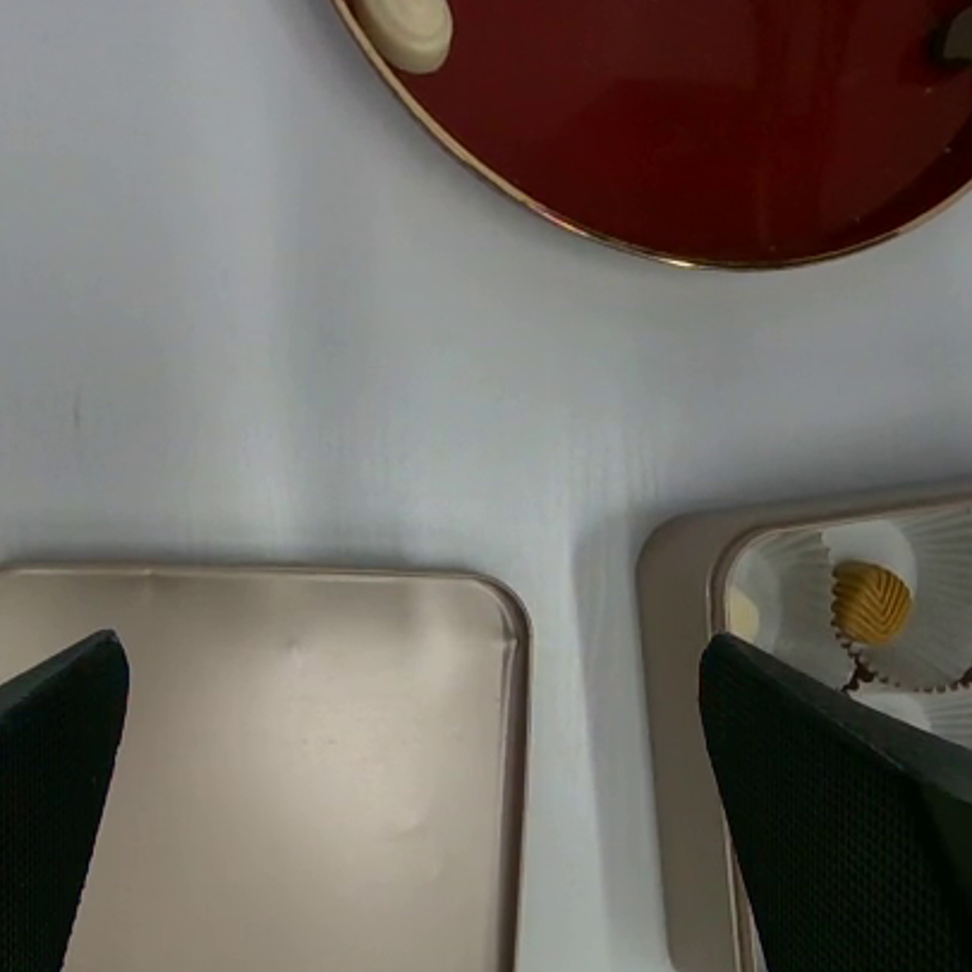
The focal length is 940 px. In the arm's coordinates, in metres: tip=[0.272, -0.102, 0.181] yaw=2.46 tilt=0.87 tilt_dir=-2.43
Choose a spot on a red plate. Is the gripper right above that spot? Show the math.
Red plate: pixel (695, 113)
Spot straight below the gripper: (315, 586)
Error right in the picture ≈ 0.131 m
Error up in the picture ≈ 0.163 m
Picture right, in the arm's axes = (cos(yaw), sin(yaw)) = (cos(2.46), sin(2.46)) = (-0.777, 0.630)
Picture up, in the arm's axes = (-sin(yaw), cos(yaw)) = (-0.630, -0.777)
Move = error right · picture right + error up · picture up = 0.131 · (-0.777, 0.630) + 0.163 · (-0.630, -0.777) = (-0.204, -0.044) m
Target = tip + move = (0.272, -0.102) + (-0.204, -0.044) = (0.068, -0.146) m
Distance to move = √((-0.204)² + (-0.044)²) = 0.209 m
Lined up (within 0.02 m)? 0.209 ≥ 0.02, so no
